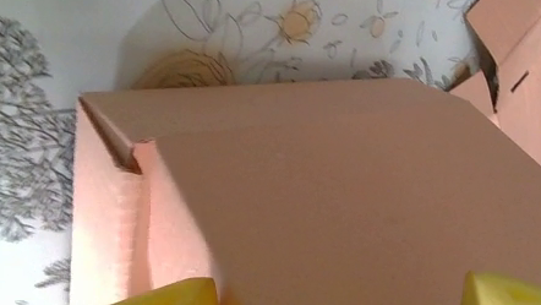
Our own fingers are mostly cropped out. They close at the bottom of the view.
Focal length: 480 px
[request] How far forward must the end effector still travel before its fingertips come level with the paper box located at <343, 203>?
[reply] 3 cm.
